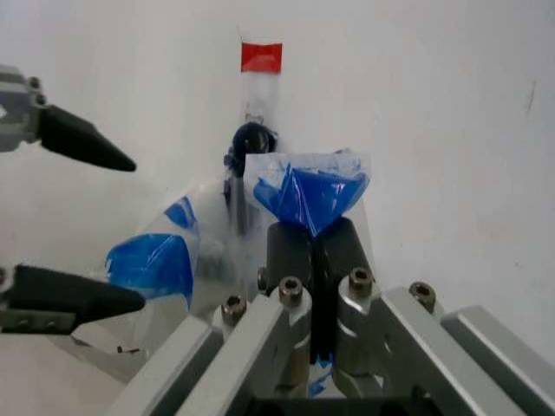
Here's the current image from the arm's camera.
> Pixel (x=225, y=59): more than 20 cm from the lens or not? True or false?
true
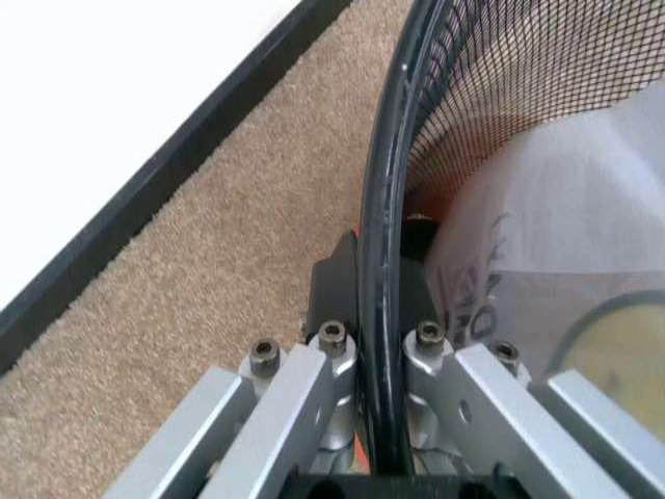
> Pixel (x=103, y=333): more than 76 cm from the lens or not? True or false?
false
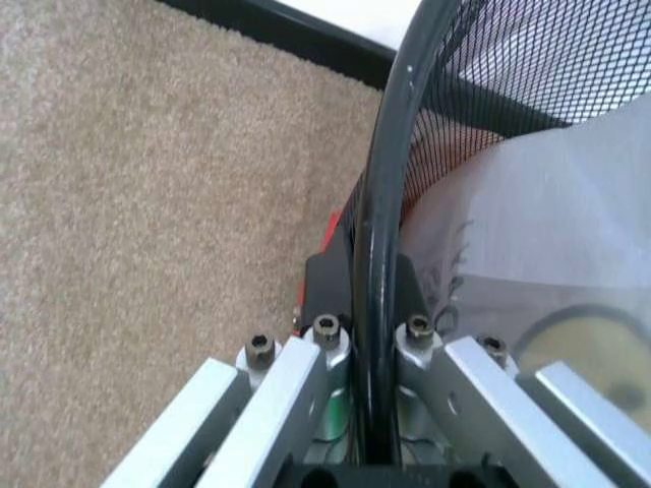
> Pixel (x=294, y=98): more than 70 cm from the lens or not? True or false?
false
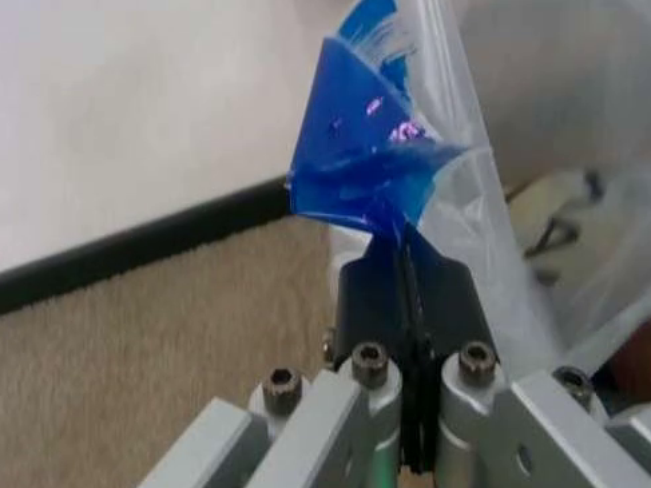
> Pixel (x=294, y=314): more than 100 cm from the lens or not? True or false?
false
